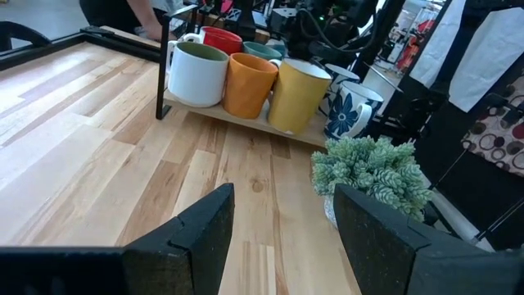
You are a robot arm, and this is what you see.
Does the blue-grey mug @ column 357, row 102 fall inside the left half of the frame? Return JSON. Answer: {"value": "no"}
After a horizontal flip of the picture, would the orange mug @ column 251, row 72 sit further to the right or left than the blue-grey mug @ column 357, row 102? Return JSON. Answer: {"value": "right"}
